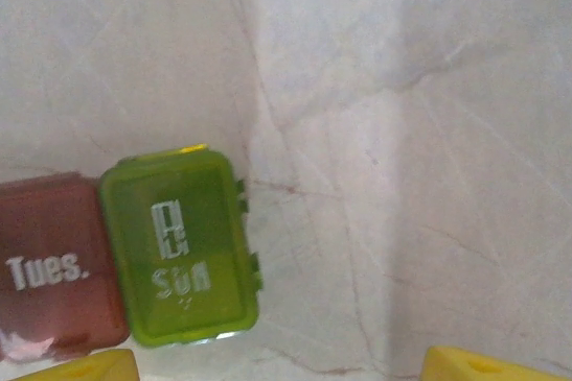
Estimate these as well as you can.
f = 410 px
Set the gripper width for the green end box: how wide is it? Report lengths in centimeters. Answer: Roughly 2.8 centimetres
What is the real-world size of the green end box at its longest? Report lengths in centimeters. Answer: Roughly 4.2 centimetres
